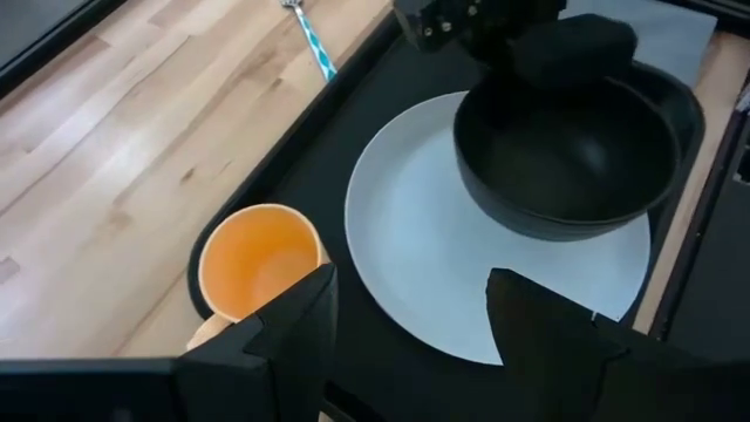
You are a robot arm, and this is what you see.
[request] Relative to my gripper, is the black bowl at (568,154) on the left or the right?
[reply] Right.
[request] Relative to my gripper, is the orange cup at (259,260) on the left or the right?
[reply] Left.
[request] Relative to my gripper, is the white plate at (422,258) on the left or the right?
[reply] Right.
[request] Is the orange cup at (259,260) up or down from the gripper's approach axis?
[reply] Down.
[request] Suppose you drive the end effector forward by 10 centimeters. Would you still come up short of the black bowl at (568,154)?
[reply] Yes.
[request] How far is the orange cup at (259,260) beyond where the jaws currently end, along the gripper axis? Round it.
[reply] Approx. 0.21 meters.
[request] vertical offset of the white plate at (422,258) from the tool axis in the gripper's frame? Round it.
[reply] Down: 0.11 meters.
